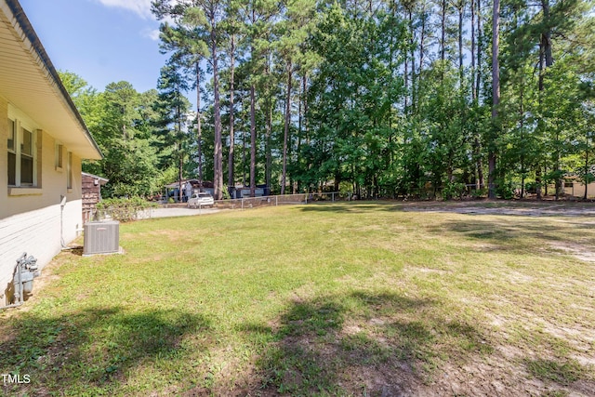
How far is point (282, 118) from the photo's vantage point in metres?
34.9

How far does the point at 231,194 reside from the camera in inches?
1227

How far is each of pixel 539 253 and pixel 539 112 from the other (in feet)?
52.2

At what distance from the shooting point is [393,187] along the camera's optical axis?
22469 mm

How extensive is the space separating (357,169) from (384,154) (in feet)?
8.68

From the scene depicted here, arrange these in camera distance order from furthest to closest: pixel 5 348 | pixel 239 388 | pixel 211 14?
pixel 211 14, pixel 5 348, pixel 239 388

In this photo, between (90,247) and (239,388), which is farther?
(90,247)

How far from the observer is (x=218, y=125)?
22.9 m

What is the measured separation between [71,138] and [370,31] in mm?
23523

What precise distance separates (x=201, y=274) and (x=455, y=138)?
20.0 metres

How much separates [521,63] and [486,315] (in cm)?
2120

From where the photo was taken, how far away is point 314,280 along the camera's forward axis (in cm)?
427

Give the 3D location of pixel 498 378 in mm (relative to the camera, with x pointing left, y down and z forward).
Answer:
(-1543, 1383, 2055)

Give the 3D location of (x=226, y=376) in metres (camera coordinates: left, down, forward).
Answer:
(0.57, 1.43, 2.16)

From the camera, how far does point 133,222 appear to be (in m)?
12.9

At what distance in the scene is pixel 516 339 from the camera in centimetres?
253

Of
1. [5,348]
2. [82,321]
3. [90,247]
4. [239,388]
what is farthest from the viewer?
[90,247]

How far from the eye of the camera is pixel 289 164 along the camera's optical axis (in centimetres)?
2952

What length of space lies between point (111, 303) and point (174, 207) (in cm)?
1874

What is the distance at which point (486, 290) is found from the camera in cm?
363

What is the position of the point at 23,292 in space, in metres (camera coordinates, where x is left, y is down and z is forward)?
(3.66, 1.26, 3.59)

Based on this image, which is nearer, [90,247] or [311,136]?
[90,247]

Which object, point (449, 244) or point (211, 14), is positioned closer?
point (449, 244)
